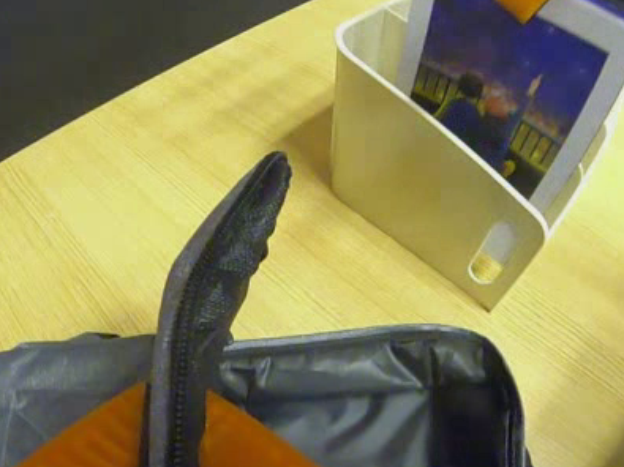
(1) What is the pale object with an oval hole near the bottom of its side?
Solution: It is an open-topped plastic storage bin.
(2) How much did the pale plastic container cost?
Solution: The photo doesn't show a price, so I can't tell what it cost.
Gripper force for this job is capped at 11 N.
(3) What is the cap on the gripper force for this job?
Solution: The gripper force is capped at 11 N.
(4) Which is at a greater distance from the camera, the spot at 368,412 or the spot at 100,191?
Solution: The spot at 100,191.
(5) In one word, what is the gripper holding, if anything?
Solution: Nothing
